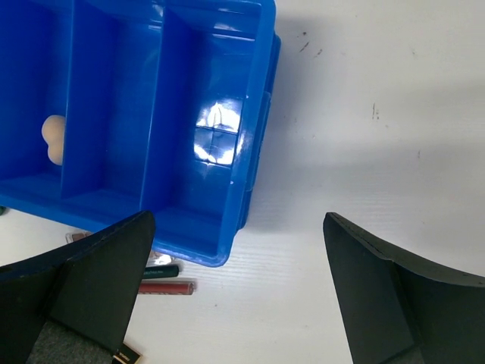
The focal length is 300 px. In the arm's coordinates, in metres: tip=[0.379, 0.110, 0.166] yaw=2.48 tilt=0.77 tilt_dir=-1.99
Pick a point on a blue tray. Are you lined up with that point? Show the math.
Blue tray: at (161, 85)
Spot straight below the gripper: (278, 180)
Gap right in the image ~ -0.091 m
Gap up in the image ~ 0.085 m
Image right, in the arm's axes = (cos(yaw), sin(yaw)) = (cos(2.48), sin(2.48)) = (-0.789, 0.614)
Image up, in the arm's axes = (-sin(yaw), cos(yaw)) = (-0.614, -0.789)
Move = gap right * image right + gap up * image up = -0.091 * (-0.789, 0.614) + 0.085 * (-0.614, -0.789) = (0.020, -0.123) m
New position = tip + move = (0.379, 0.110) + (0.020, -0.123) = (0.399, -0.013) m
Length of the move = sqrt(0.020**2 + (-0.123)**2) = 0.125 m
Lined up (within 0.02 m)? 0.125 >= 0.02, so no
